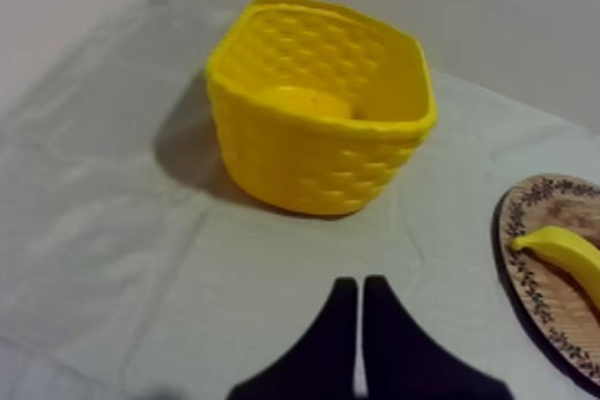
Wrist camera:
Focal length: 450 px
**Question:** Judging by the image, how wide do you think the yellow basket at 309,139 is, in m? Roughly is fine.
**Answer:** 0.17 metres.

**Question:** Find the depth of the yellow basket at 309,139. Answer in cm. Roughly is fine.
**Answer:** 31 centimetres.

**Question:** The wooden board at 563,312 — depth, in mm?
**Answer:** 365 millimetres.

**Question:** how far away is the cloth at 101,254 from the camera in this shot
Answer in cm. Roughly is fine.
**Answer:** 30 centimetres.

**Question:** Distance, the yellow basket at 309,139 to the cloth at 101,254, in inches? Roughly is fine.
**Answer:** 7 inches.

